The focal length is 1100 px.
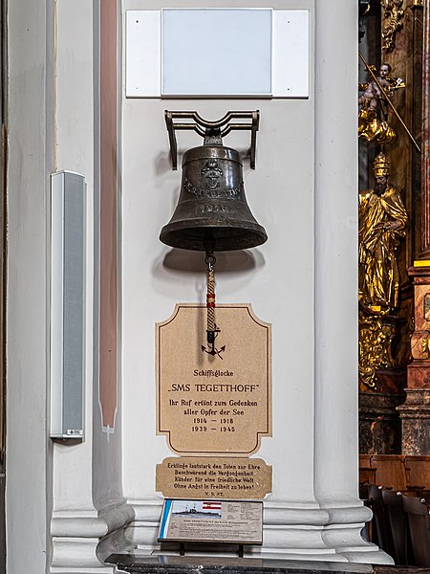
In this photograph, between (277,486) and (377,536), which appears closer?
(277,486)

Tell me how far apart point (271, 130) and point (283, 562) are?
1.93m

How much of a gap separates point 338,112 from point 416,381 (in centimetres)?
533

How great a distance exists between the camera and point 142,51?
16.9 ft

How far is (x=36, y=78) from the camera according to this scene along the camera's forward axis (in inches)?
174

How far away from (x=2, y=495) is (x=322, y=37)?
2.53m

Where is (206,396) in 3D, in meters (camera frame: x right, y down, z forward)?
(-0.04, 0.49, 4.96)

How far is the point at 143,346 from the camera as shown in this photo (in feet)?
16.5

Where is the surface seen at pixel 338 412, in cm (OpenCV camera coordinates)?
(56, 57, 496)

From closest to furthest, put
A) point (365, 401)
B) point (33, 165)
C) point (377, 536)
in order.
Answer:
1. point (33, 165)
2. point (377, 536)
3. point (365, 401)

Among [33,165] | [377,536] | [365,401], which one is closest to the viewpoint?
[33,165]

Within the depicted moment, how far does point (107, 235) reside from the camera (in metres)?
4.77

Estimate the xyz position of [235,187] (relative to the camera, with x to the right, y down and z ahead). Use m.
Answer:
(0.09, -0.43, 4.74)

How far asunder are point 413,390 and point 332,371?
16.9 feet

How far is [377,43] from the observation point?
11.1m

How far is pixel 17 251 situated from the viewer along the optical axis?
4324 millimetres

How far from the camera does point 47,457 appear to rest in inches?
168

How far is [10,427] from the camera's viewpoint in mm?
4262

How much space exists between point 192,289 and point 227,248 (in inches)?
10.3

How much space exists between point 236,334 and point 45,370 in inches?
41.4

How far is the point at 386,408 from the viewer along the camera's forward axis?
1037cm

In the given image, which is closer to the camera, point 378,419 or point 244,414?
point 244,414
